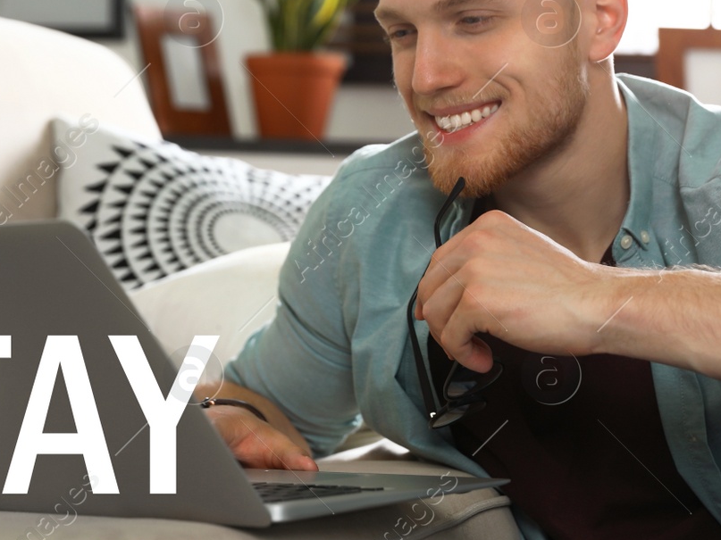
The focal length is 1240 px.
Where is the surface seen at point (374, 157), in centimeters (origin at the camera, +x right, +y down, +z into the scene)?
(1, -12, 127)

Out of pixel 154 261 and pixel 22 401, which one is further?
pixel 154 261

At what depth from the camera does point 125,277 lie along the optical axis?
66.2 inches

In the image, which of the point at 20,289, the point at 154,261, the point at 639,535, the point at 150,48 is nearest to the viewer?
the point at 20,289

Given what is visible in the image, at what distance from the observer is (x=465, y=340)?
948mm

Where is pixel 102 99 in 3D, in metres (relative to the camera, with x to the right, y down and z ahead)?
(-0.39, -0.26, 1.88)

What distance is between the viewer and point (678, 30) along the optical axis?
239 cm

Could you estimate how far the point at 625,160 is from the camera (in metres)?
1.26

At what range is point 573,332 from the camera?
91 cm

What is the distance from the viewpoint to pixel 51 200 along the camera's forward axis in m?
1.67

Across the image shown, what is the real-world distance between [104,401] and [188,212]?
0.99 metres

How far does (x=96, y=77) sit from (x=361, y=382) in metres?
0.93

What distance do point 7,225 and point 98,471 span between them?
8.2 inches

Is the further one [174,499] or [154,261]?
[154,261]

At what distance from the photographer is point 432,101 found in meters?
1.18

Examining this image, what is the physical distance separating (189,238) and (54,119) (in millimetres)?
247

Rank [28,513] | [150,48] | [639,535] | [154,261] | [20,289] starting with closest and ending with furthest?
[20,289]
[28,513]
[639,535]
[154,261]
[150,48]

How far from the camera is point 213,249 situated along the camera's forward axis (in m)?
1.72

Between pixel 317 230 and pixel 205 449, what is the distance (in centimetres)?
51

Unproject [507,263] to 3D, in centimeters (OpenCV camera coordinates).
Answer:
(11, 0, 93)

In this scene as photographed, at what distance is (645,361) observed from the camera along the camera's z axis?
1.10m

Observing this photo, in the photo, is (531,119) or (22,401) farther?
(531,119)

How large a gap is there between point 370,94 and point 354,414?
5.12 ft
